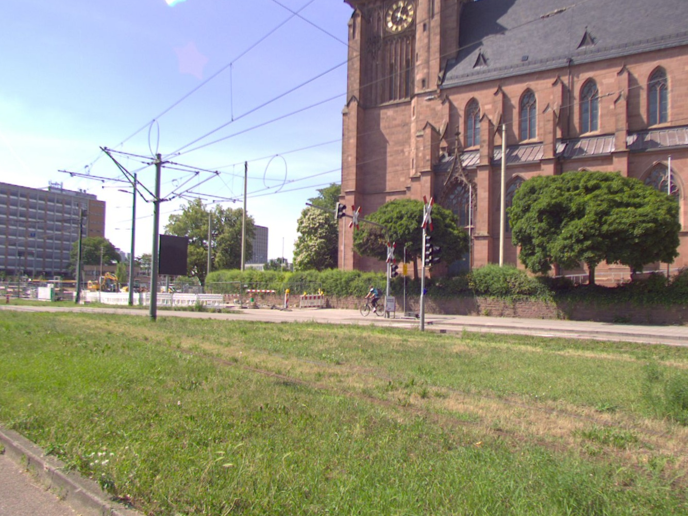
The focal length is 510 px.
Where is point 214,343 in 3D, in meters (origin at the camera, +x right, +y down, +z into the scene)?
(-3.84, 2.45, 15.29)

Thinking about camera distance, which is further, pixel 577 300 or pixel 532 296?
pixel 532 296

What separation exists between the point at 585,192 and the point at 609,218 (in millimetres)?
3013

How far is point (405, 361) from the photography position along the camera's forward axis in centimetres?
1175

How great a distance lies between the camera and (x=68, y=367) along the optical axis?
8.93 metres

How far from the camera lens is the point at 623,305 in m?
25.9

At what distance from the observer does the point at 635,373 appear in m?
10.2

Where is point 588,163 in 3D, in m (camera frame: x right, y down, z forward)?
(18.66, -6.96, 38.85)

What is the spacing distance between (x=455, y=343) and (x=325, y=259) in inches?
2252

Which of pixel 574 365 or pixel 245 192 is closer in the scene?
pixel 574 365

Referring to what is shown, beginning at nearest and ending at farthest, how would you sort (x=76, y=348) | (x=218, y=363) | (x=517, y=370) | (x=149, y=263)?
(x=517, y=370), (x=218, y=363), (x=76, y=348), (x=149, y=263)

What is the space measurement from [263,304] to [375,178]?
60.5ft

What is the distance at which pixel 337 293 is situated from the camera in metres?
39.4

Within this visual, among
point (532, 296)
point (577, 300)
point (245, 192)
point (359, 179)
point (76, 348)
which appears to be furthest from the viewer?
point (359, 179)

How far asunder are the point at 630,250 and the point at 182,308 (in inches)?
1152

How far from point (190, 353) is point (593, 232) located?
20384 mm

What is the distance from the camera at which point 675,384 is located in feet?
25.8

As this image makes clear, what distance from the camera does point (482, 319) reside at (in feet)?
102

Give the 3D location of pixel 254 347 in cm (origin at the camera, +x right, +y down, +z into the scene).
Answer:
(-247, 243, 1434)

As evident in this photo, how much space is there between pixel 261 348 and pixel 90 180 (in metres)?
11.9

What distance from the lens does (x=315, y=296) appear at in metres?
40.9

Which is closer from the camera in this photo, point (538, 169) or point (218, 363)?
point (218, 363)

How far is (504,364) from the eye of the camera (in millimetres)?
11117
